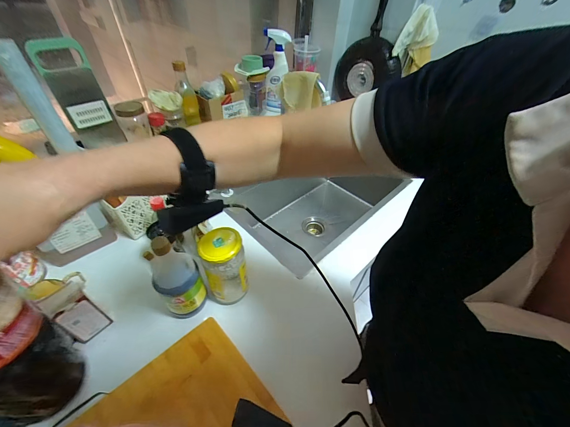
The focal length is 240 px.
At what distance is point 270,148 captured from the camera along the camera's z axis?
0.933 ft

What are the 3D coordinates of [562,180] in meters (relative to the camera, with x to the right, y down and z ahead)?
(0.158, -0.019, 0.138)

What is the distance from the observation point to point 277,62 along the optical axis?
0.880 metres

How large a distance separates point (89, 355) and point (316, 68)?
1205mm

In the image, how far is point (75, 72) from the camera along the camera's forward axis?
0.598 meters

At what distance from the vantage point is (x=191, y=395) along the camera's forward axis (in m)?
0.420

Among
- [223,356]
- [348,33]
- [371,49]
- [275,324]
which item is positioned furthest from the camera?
[348,33]

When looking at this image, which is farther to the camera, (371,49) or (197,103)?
(371,49)

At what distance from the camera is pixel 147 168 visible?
208 mm

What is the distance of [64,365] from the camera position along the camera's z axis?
0.286 meters

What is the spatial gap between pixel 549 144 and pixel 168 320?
638 millimetres

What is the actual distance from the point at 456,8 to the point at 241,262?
3.813ft

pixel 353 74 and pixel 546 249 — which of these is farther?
pixel 353 74

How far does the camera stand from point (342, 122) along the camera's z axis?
25.1 centimetres

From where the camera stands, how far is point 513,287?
0.539 feet

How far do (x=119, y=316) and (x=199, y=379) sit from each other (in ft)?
0.785

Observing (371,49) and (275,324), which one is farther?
(371,49)

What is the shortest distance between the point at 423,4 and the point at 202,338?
4.007ft

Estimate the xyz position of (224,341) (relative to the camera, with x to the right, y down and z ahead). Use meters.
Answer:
(-0.122, 0.259, 0.488)

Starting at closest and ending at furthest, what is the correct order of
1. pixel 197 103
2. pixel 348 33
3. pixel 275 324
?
pixel 275 324 < pixel 197 103 < pixel 348 33

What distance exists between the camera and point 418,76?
0.733 feet

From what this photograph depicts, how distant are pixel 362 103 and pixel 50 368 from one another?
0.441 metres

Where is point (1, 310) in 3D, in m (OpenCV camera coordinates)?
(-0.235, 0.081, 0.201)
